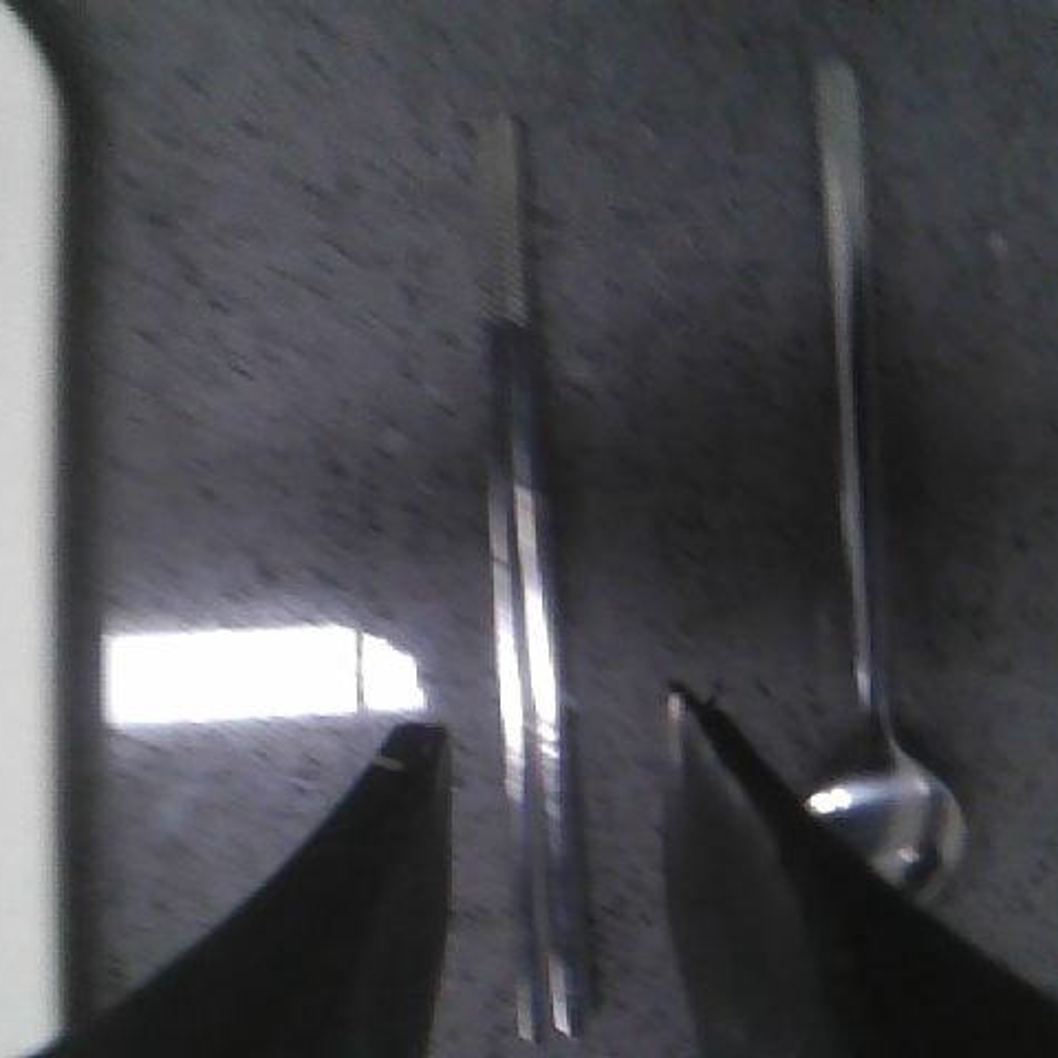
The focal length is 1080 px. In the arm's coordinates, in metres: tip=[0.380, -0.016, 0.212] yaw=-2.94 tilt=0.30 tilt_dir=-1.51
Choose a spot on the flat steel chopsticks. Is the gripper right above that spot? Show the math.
Flat steel chopsticks: at (523, 664)
Spot straight below the gripper: (544, 635)
Offset right in the image ≈ -0.004 m
Offset up in the image ≈ -0.005 m
Image right, in the arm's axes = (cos(yaw), sin(yaw)) = (cos(-2.94), sin(-2.94)) = (-0.980, -0.200)
Image up, in the arm's axes = (-sin(yaw), cos(yaw)) = (0.200, -0.980)
Move = offset right × image right + offset up × image up = -0.004 × (-0.980, -0.200) + (-0.005) × (0.200, -0.980) = (0.003, 0.006) m
Target = tip + move = (0.380, -0.016) + (0.003, 0.006) = (0.383, -0.010) m
Length of the move = √(0.003² + 0.006²) = 0.007 m
Lined up (within 0.02 m)? 0.007 < 0.02, so yes
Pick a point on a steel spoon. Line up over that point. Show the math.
Steel spoon: at (862, 508)
Spot straight below the gripper: (544, 635)
Offset right in the image ≈ 0.064 m
Offset up in the image ≈ 0.023 m
Image right, in the arm's axes = (cos(yaw), sin(yaw)) = (cos(-2.94), sin(-2.94)) = (-0.980, -0.200)
Image up, in the arm's axes = (-sin(yaw), cos(yaw)) = (0.200, -0.980)
Move = offset right × image right + offset up × image up = 0.064 × (-0.980, -0.200) + 0.023 × (0.200, -0.980) = (-0.058, -0.035) m
Target = tip + move = (0.380, -0.016) + (-0.058, -0.035) = (0.322, -0.051) m
Length of the move = √((-0.058)² + (-0.035)²) = 0.068 m
Lined up before moving (within 0.02 m)? 0.068 ≥ 0.02, so no
